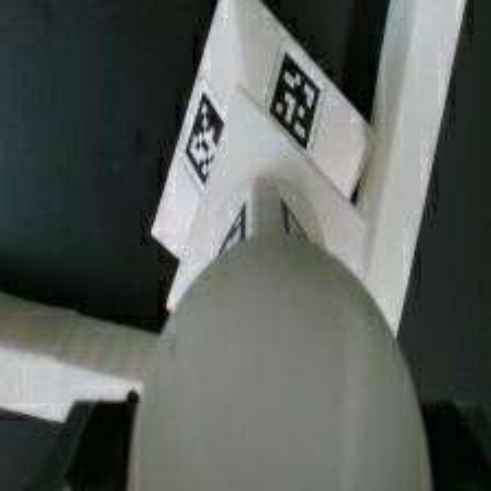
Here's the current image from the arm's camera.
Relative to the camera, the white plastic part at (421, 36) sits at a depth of 0.149 m.
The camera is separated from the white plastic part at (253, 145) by 0.129 m.
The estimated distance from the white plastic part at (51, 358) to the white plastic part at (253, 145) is 0.125 m.
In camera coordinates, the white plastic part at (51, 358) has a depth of 0.177 m.
